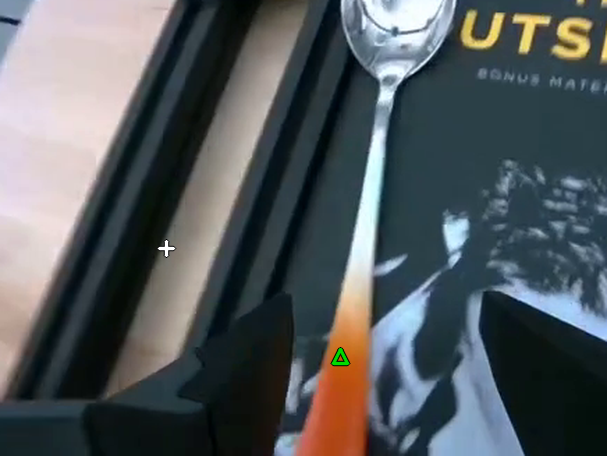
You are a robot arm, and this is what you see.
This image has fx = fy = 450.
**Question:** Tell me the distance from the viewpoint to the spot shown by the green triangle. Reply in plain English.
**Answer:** The camera is 11.1 centimeters from the spot shown by the green triangle.

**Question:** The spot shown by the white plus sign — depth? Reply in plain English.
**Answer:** I'd say 13.8 centimeters.

